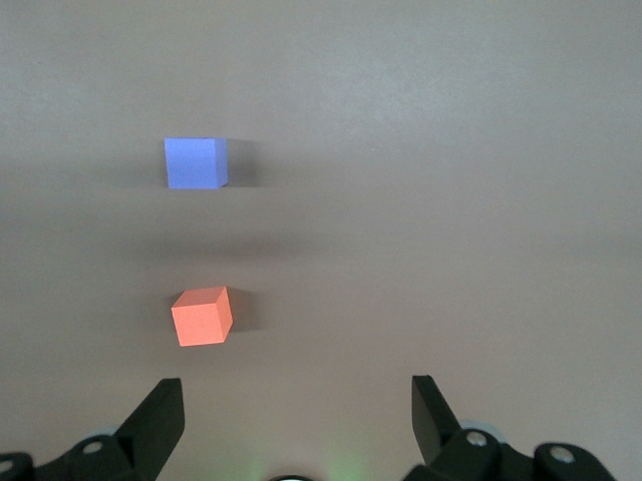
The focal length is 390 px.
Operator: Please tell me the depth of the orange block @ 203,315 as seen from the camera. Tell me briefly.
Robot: Seen from the camera, the orange block @ 203,315 lies at a depth of 20.5 inches.
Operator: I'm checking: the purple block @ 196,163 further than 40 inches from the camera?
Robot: No
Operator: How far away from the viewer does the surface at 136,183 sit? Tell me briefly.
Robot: In camera coordinates, the surface at 136,183 has a depth of 20.9 inches.
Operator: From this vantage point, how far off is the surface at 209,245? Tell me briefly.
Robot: The surface at 209,245 is at a depth of 22.0 inches.
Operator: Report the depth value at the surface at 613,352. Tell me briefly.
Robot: The camera sees the surface at 613,352 at a depth of 24.4 inches.
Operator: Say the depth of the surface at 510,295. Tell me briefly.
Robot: In this image, the depth of the surface at 510,295 is roughly 23.1 inches.
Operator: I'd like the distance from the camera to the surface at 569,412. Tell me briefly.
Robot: Along the camera's viewing axis, the surface at 569,412 is 25.7 inches out.
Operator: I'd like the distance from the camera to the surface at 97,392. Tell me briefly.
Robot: The surface at 97,392 lies at roughly 24.6 inches from the camera.
